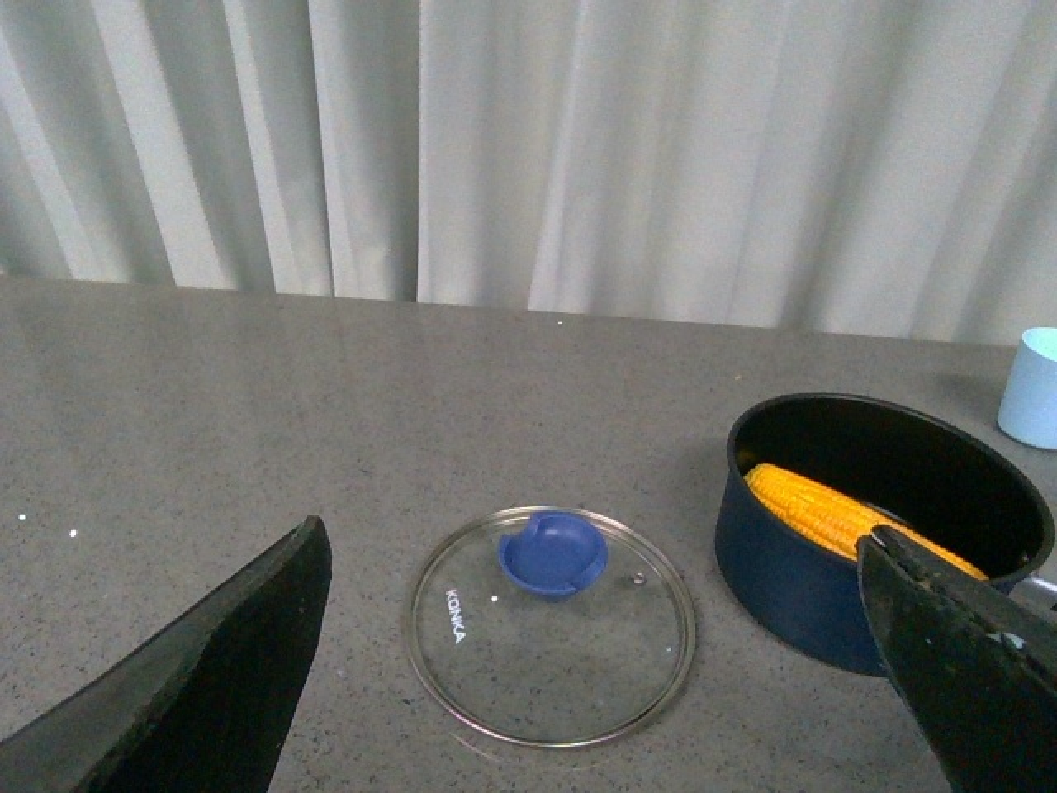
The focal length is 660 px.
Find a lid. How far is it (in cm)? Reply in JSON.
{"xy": [549, 631], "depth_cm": 37.8}
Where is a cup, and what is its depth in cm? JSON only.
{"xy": [1029, 403], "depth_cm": 53.8}
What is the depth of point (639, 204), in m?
0.69
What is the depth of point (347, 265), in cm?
72.9
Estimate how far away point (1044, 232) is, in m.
0.65
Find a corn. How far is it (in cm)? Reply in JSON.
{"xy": [831, 519], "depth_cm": 37.3}
